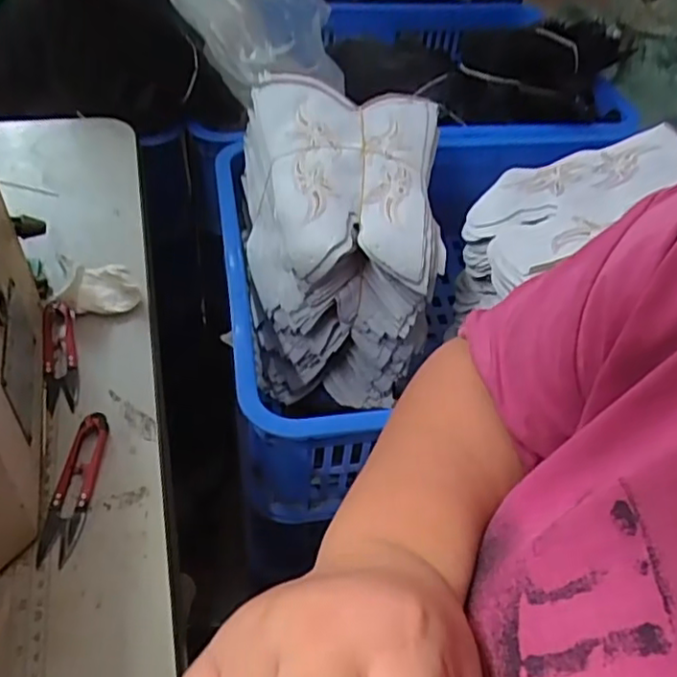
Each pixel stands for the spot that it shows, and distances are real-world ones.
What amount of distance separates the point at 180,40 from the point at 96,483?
1.910ft

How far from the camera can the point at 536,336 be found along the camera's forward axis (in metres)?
0.310

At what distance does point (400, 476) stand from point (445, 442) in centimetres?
3.5

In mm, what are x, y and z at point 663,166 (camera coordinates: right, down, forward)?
(320, -170, 649)

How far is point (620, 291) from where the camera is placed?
25.9cm

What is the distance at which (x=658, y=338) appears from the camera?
0.786 ft

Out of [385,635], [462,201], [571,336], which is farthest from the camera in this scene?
[462,201]

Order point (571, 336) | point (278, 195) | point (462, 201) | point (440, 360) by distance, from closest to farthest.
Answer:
point (571, 336) < point (440, 360) < point (278, 195) < point (462, 201)

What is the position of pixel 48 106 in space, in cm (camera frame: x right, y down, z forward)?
(-38.4, -30.7, 87.2)

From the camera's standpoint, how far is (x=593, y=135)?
0.875 m

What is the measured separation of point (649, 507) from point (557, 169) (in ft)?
1.632

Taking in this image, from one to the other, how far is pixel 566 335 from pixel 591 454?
5.9 centimetres

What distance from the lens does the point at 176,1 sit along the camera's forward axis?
2.702 ft

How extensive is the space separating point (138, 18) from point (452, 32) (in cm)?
64.2

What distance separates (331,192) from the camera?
579mm

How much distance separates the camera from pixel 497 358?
334 mm

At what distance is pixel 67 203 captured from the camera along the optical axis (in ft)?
2.046

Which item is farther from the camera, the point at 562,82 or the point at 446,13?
the point at 446,13

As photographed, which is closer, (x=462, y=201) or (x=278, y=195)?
(x=278, y=195)

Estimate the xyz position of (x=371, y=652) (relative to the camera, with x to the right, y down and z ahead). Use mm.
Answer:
(9, 87, 183)

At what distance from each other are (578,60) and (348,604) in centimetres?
91.5

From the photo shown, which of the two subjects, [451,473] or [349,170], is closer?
[451,473]

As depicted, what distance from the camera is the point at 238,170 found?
0.760 meters
